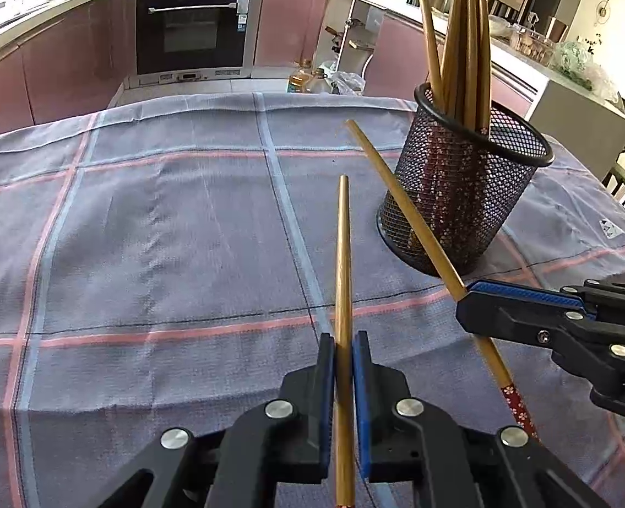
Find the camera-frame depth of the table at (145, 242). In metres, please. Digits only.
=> 0.186
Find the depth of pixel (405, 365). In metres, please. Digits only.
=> 0.161
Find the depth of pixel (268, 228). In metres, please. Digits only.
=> 0.210
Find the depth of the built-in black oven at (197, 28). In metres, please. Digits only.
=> 1.762
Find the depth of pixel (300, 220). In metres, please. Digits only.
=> 0.218
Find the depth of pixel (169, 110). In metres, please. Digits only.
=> 0.275
